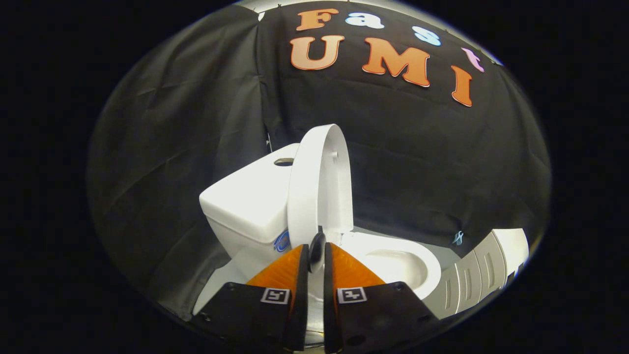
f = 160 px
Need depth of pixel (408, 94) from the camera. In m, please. 0.685 meters
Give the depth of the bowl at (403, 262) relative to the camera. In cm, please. 52.0 centimeters
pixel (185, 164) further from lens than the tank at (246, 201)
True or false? True
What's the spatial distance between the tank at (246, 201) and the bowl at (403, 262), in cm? 67.9 centimeters
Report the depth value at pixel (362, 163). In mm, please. 1061 millimeters
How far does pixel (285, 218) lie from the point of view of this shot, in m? 0.204 meters
